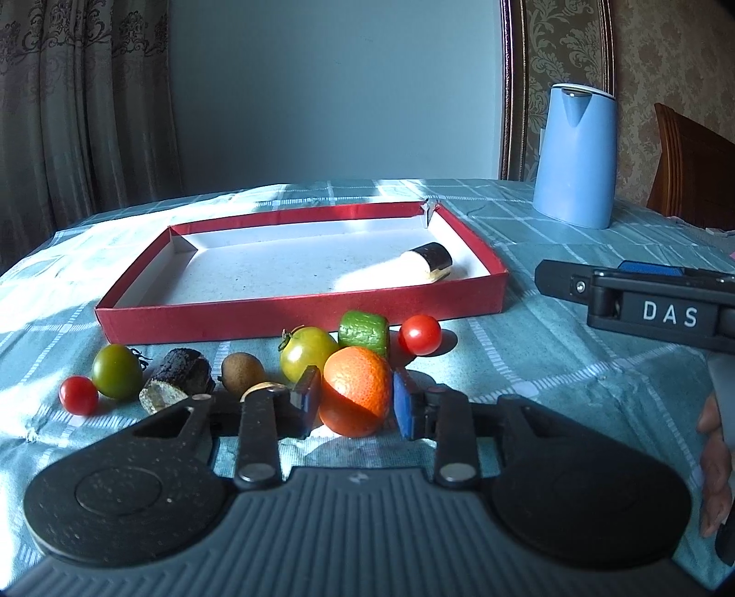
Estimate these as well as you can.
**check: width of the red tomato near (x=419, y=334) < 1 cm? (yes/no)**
No

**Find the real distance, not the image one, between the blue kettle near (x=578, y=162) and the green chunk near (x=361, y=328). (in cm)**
The distance is about 46.6 cm.

